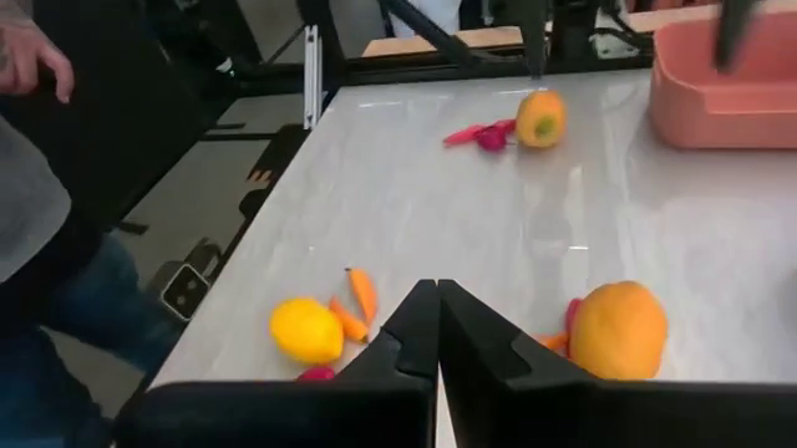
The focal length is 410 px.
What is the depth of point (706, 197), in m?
0.38
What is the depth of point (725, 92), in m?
0.47
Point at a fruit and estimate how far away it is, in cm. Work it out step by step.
Pixel: (305, 325)
Edge pixels: (280, 305), (334, 358)
Apparent size = sqrt((334 - 280)**2 + (358 - 305)**2) = 76 px
Actual size ~ 6.0 cm
Depth = focal length * actual size / apparent size = 410 * 6.0 / 76 = 32.4 cm
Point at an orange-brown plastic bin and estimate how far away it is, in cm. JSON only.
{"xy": [751, 120], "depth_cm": 37.1}
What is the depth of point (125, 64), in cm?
208.9
